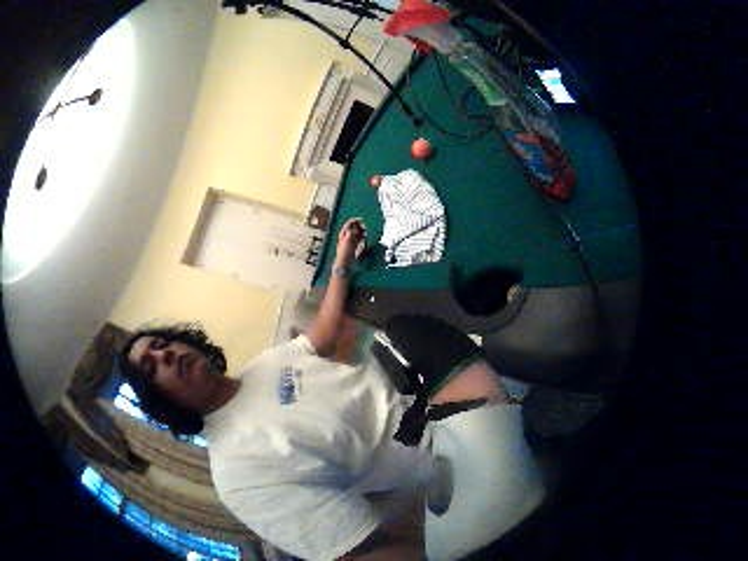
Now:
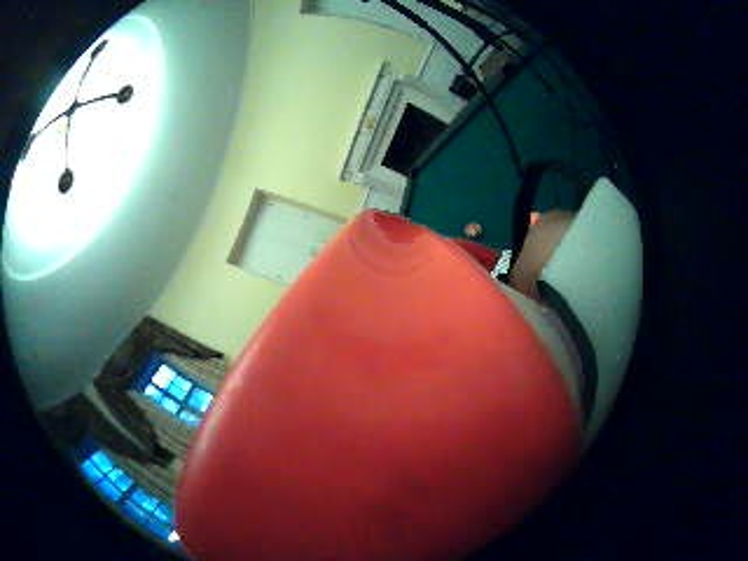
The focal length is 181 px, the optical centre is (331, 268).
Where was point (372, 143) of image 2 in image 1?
[320, 139]
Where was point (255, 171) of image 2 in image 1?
[208, 171]
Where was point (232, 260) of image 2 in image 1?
[186, 260]
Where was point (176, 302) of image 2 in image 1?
[134, 306]
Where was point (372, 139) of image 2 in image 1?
[320, 135]
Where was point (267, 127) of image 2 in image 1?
[221, 126]
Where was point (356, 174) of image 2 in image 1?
[305, 169]
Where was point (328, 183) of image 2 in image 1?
[278, 179]
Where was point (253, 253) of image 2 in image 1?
[208, 252]
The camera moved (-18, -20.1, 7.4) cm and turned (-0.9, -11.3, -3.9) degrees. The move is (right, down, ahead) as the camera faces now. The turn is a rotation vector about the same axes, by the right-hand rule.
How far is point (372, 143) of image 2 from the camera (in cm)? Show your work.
Same point in image 1: (320, 139)
Lens distortion: too large to triangulate
Depth by eye: about 252.7 cm
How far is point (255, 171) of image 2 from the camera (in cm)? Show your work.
Same point in image 1: (208, 171)
Lens distortion: too large to triangulate
Depth by eye: about 300.6 cm
